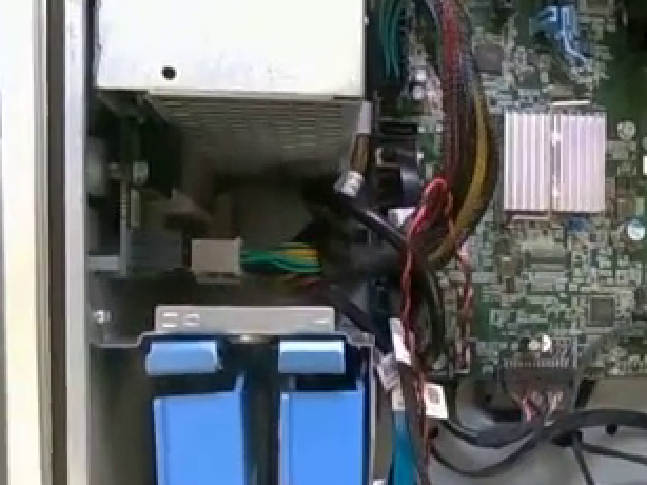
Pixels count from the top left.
1. Which is closer to the camera if you compare point (629, 475) and point (241, 106)? Tell me briefly.
Point (241, 106) is closer.
2. Give me the range from the camera to point (293, 169). Tell me briefly.
Around 319 mm.
3. From where this photo was taken, how far away is point (123, 327)? Tell me briefly.
Its depth is about 221 mm.
4. Quick one: depth of point (133, 254)? Tell me briefly.
I'd say 227 mm.
5. For this image, determine the depth of point (87, 214). Tell me briefly.
The camera is 207 mm from point (87, 214).
6. Camera-to-point (104, 243) range? Tell me briefly.
Maybe 226 mm.
